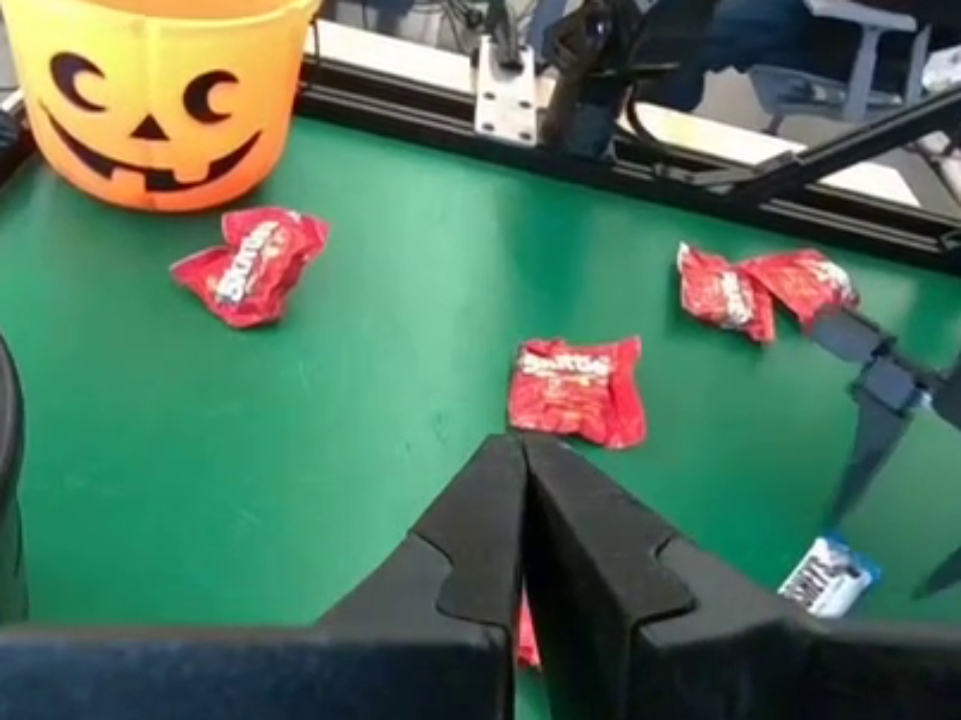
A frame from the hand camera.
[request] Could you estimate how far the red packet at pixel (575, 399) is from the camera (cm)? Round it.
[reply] 43 cm
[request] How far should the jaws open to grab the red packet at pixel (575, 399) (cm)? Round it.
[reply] 7 cm
